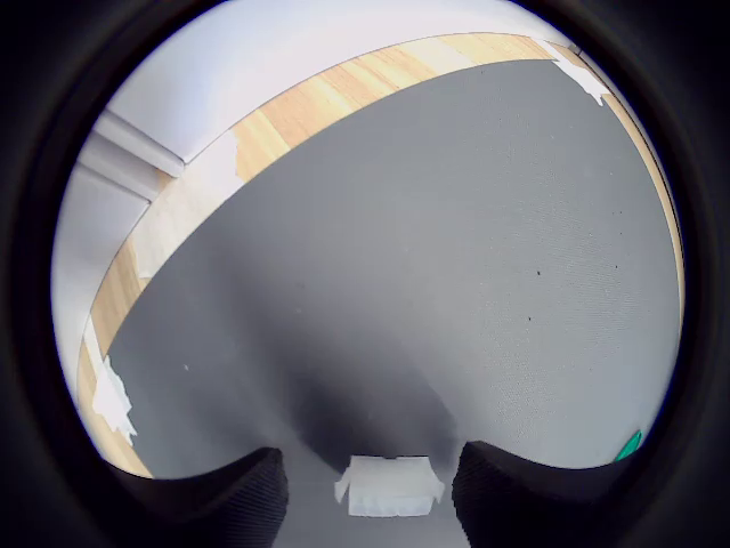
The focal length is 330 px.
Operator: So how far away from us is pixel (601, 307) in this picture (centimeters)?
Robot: 8.7 centimeters
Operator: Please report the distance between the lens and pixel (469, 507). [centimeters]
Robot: 6.0 centimeters
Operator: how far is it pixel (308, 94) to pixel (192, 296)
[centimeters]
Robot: 8.3 centimeters
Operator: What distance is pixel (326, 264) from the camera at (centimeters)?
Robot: 9.1 centimeters
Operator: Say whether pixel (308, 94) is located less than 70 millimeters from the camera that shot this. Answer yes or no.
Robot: no
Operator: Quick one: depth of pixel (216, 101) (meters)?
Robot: 0.074 meters
